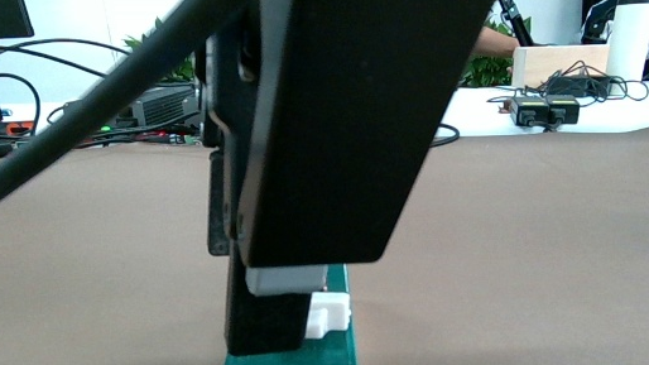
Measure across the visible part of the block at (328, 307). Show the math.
Actual size ≈ 1.3 cm
Edge pixels: (328, 292), (328, 331)
Size in the image = 331 - 292 = 39 px
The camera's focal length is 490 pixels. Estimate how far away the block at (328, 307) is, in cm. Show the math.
Distance from the camera = focal length × actual size / size in the image = 490 × 1.3 / 39 = 16.3 cm
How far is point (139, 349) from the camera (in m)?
0.222
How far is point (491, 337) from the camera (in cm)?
21.9
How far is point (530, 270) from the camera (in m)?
0.278
